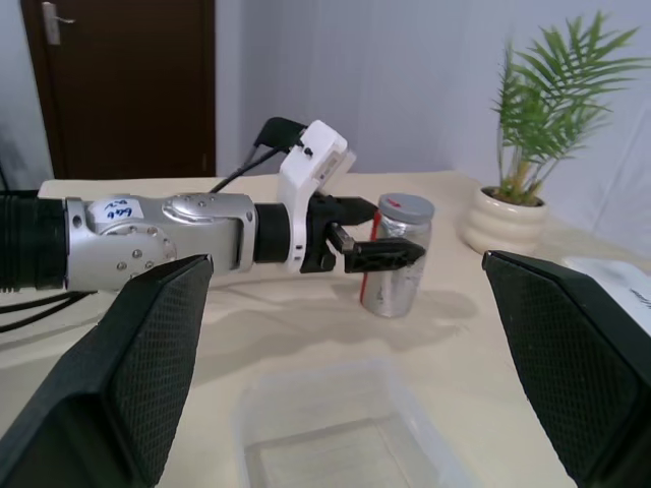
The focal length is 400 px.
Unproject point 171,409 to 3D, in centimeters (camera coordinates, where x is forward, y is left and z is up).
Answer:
(7.4, 2.7, -3.1)

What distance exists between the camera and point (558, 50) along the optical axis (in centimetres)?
48.4

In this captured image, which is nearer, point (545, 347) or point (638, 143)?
point (545, 347)

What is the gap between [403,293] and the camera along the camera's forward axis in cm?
36.1

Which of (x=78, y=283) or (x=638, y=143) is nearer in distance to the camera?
(x=78, y=283)

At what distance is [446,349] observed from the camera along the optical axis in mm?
344

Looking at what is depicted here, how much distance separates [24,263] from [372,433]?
229 millimetres

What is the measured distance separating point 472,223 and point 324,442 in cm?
38.1

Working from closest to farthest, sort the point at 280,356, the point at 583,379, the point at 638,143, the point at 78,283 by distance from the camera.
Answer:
the point at 583,379 → the point at 78,283 → the point at 280,356 → the point at 638,143

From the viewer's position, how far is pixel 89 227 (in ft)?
0.74

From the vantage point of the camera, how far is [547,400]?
0.07m

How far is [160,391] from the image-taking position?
0.07 m

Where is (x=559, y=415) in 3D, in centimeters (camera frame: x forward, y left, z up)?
(7.2, -4.4, -3.2)

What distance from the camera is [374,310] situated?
379mm

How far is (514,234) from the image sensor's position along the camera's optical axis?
0.50m

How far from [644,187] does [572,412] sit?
68.4 cm

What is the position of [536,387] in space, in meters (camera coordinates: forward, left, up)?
(0.079, -0.044, -0.029)

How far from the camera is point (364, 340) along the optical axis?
0.35 meters

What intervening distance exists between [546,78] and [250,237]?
401 millimetres

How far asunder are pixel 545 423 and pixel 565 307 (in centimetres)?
2.4

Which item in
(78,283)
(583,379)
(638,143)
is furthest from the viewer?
(638,143)

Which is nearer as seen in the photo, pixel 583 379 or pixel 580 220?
pixel 583 379

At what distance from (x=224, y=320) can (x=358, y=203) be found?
0.508 feet
